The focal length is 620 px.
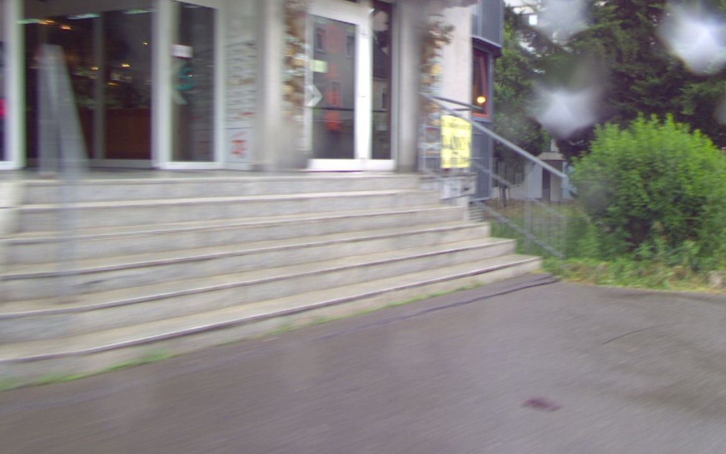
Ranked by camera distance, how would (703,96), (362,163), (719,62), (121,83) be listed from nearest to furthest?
(362,163) < (121,83) < (719,62) < (703,96)

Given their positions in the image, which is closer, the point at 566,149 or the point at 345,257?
the point at 345,257

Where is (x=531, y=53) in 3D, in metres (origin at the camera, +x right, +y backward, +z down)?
(5.00, -17.60, -4.96)

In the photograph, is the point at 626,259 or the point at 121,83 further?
the point at 121,83

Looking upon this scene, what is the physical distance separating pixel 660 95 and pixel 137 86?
415 inches

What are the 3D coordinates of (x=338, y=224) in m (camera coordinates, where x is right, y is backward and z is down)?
(-0.23, -6.14, -0.03)

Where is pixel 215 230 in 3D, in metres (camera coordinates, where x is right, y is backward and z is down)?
(-1.19, -5.32, 0.02)

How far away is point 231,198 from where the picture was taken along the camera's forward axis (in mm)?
5712

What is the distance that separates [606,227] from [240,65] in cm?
574

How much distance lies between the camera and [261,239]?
5524mm

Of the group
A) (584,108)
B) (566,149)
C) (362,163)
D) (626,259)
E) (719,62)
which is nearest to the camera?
(626,259)

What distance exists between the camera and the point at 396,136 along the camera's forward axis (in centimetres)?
959

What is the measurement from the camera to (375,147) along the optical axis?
944 centimetres

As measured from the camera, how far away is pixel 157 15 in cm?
829

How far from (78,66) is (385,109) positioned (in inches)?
535

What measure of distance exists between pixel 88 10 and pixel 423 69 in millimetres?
5579

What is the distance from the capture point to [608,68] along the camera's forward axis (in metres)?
14.1

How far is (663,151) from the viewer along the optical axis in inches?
296

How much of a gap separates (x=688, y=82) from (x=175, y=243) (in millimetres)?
10857

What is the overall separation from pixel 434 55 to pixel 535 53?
944 cm

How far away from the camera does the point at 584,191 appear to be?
8.46m

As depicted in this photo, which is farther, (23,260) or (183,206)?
(183,206)

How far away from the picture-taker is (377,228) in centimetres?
638
